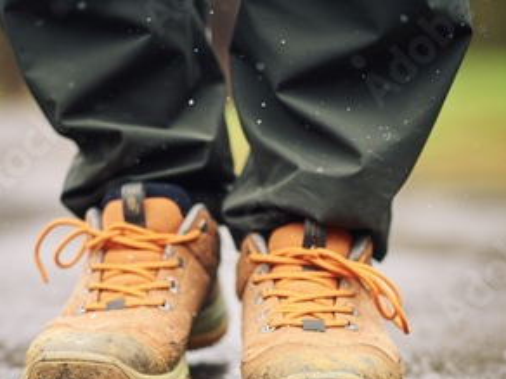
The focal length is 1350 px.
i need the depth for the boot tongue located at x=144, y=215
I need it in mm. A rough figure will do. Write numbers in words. nine hundred twenty-six millimetres
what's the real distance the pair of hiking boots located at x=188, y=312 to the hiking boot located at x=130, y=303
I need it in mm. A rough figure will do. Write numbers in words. forty-five millimetres
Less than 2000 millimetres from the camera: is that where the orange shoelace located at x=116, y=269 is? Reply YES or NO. YES
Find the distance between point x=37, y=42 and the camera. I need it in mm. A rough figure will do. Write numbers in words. nine hundred thirty-five millimetres
